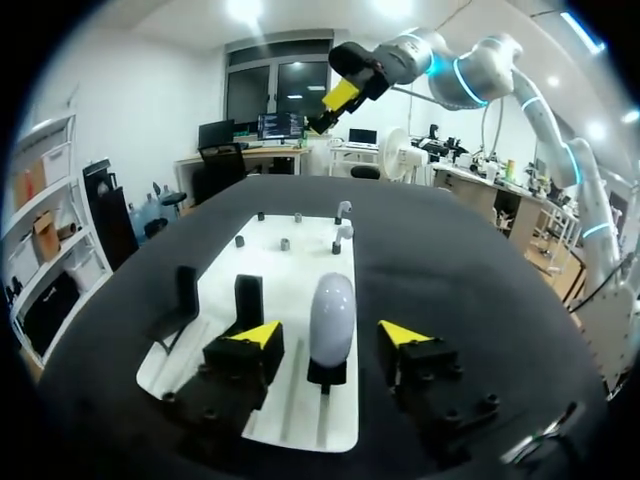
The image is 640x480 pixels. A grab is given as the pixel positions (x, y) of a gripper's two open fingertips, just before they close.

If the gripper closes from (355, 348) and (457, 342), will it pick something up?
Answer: No

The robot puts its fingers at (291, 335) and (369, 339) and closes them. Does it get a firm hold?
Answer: Yes

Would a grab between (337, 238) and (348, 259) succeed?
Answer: Yes

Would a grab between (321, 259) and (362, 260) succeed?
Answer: No

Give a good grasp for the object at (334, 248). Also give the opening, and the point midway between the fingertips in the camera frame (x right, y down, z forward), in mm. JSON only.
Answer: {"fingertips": [[322, 246], [359, 248]], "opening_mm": 43, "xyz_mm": [14, 3, 240]}

